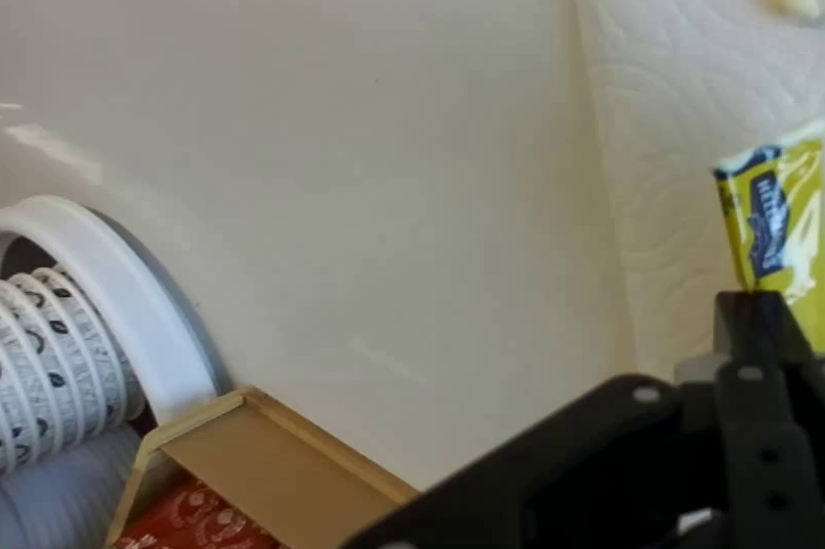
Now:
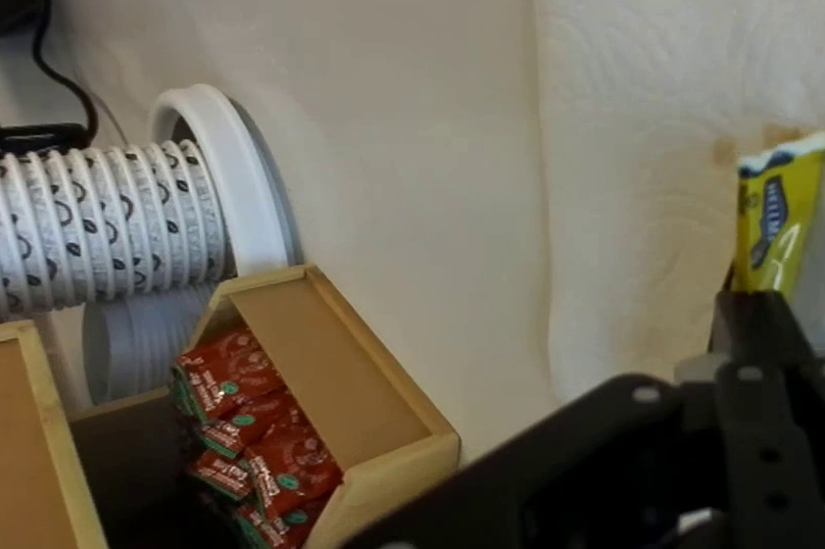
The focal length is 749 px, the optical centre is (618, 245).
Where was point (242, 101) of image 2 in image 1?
[105, 210]
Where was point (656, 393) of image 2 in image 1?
on the gripper
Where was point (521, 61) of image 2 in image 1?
[567, 127]
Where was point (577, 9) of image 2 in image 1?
[653, 63]
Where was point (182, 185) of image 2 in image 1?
[58, 326]
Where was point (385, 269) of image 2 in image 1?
[371, 378]
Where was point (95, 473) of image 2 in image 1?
out of view
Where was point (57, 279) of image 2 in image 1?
out of view
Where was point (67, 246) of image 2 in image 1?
out of view
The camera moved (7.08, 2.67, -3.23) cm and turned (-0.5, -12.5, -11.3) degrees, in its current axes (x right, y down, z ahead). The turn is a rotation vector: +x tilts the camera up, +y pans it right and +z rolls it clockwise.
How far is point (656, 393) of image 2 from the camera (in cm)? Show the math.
In image 1: it moves with the camera, so can't triangulate
Depth by eye ~ 11.9 cm
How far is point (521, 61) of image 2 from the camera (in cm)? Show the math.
In image 1: (567, 127)
Lens distortion: small
Corrected for the turn = (567, 127) rotated by (0.5, 12.5, 11.3) degrees = (756, 127)
Parallax in x = 756 - 521 = 235 px
Pixels from centre = 756 - 618 = 138 px
Depth = (focal length * move right - pixels from centre * move ahead) / parallax = (749 * 7.08 - 138 * (-3.23)) / 235 = (5302.92 - (-445.74)) / 235 = 5748.66 / 235 = 24.5 cm
